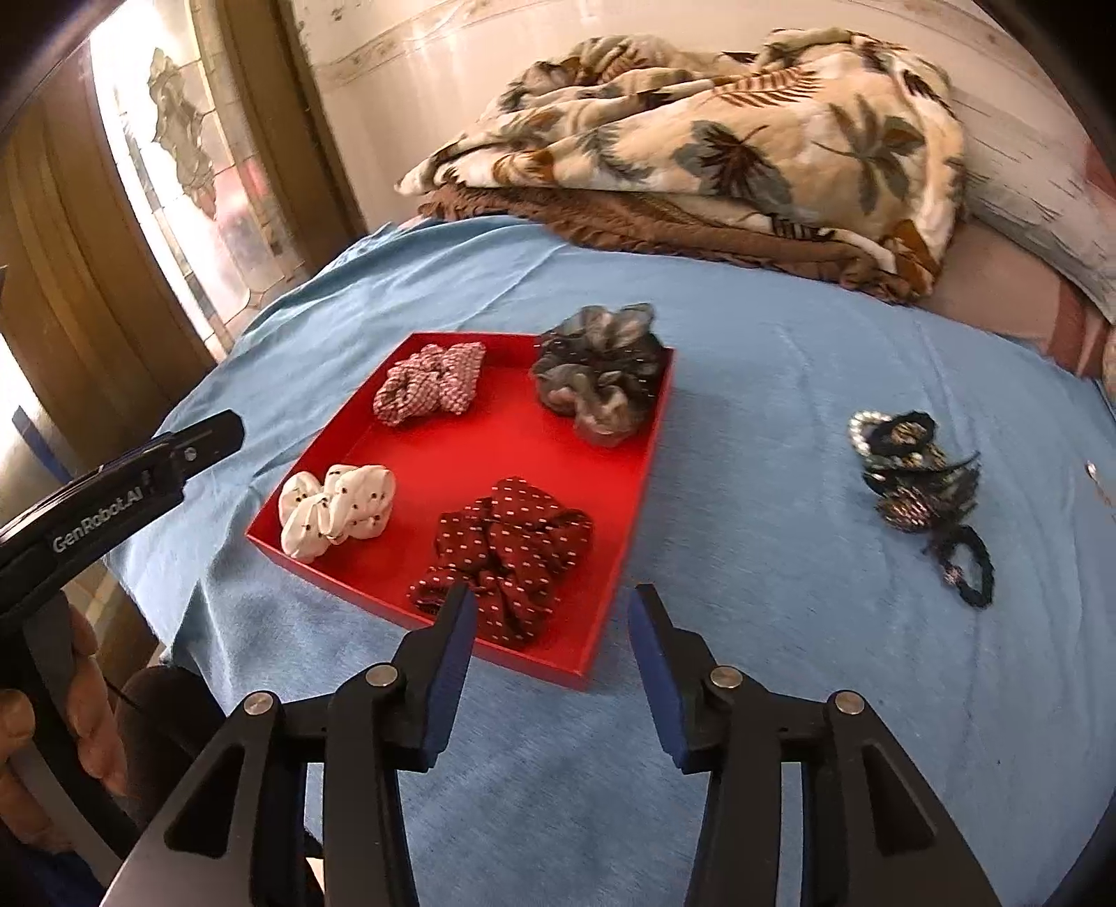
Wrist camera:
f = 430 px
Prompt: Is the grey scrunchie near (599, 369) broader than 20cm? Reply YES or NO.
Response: NO

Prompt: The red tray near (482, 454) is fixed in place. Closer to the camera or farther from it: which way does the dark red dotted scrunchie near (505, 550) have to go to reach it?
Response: Farther

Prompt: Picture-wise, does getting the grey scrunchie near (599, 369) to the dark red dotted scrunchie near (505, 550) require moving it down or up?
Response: Down

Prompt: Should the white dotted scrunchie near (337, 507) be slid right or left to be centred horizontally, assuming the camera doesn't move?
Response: Right

